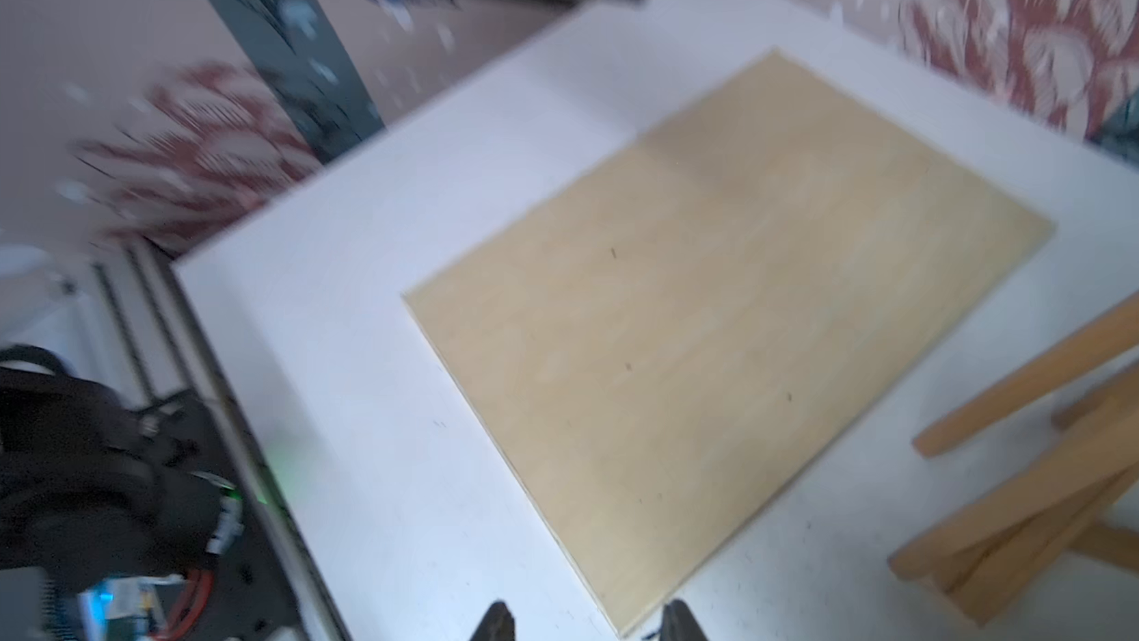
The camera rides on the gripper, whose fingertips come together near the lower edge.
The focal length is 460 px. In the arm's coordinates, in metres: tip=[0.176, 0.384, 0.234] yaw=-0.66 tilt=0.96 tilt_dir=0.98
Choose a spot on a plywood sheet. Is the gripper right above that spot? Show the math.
Plywood sheet: pixel (675, 328)
Going straight down, the gripper lands at: (625, 629)
Offset right in the image: about 0.046 m
Offset up in the image: about 0.192 m
Image right, in the arm's axes = (cos(yaw), sin(yaw)) = (cos(-0.66), sin(-0.66)) = (0.790, -0.613)
Image up, in the arm's axes = (-sin(yaw), cos(yaw)) = (0.613, 0.790)
Move = offset right * image right + offset up * image up = 0.046 * (0.790, -0.613) + 0.192 * (0.613, 0.790) = (0.154, 0.123) m
Target = tip + move = (0.176, 0.384) + (0.154, 0.123) = (0.330, 0.507) m
Length of the move = sqrt(0.154^2 + 0.123^2) = 0.197 m
Lined up (within 0.02 m)? 0.197 >= 0.02, so no
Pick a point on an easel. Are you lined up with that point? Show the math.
Easel: pixel (985, 551)
Going straight down, the gripper lands at: (625, 629)
Offset right in the image: about 0.195 m
Offset up in the image: about 0.035 m
Image right, in the arm's axes = (cos(yaw), sin(yaw)) = (cos(-0.66), sin(-0.66)) = (0.790, -0.613)
Image up, in the arm's axes = (-sin(yaw), cos(yaw)) = (0.613, 0.790)
Move = offset right * image right + offset up * image up = 0.195 * (0.790, -0.613) + 0.035 * (0.613, 0.790) = (0.176, -0.092) m
Target = tip + move = (0.176, 0.384) + (0.176, -0.092) = (0.352, 0.292) m
Length of the move = sqrt(0.176^2 + (-0.092)^2) = 0.199 m
Lined up (within 0.02 m)? 0.199 >= 0.02, so no
